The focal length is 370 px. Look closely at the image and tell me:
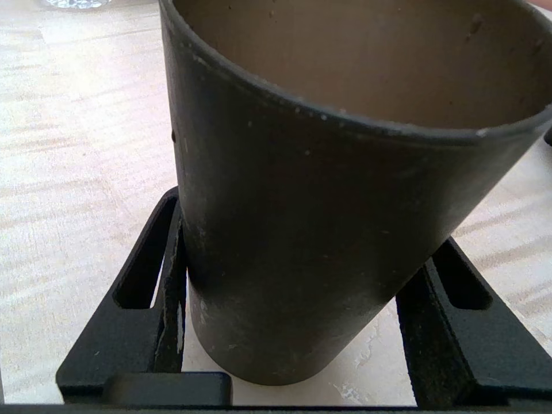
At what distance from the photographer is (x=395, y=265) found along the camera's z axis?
7.5 cm

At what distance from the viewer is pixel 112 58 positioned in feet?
0.81

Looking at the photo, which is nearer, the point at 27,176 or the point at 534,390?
the point at 534,390

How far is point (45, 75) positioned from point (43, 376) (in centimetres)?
18.9

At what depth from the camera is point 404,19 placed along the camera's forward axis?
10.0 centimetres

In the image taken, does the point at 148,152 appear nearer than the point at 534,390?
No

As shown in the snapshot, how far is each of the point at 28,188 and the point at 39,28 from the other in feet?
0.55

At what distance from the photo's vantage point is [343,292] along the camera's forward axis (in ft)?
0.26

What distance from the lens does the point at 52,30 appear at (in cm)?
26.2

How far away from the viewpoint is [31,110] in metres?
0.20

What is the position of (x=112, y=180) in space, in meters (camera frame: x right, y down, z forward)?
(-0.078, -0.013, 0.174)

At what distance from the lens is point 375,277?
7.7 centimetres

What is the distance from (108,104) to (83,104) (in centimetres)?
1.4

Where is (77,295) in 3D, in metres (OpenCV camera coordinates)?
(-0.074, 0.033, 0.134)

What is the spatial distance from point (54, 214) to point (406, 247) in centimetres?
14.8

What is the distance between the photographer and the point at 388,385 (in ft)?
0.43

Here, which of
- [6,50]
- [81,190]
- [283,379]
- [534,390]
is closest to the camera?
[534,390]
